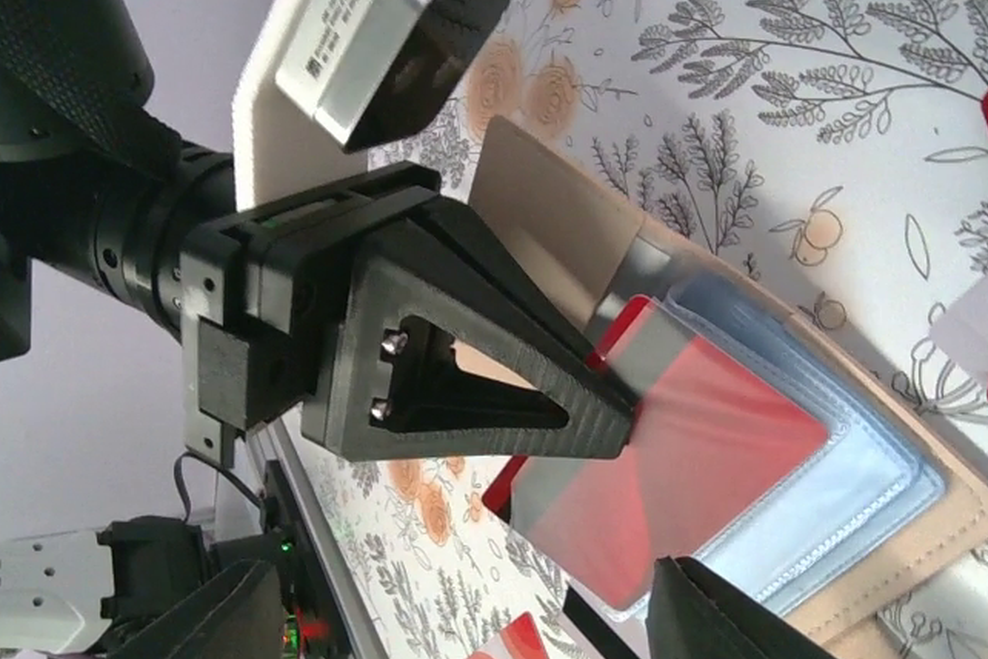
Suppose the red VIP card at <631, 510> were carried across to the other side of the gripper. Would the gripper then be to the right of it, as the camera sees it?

yes

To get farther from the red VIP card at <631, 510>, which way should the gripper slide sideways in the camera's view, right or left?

left

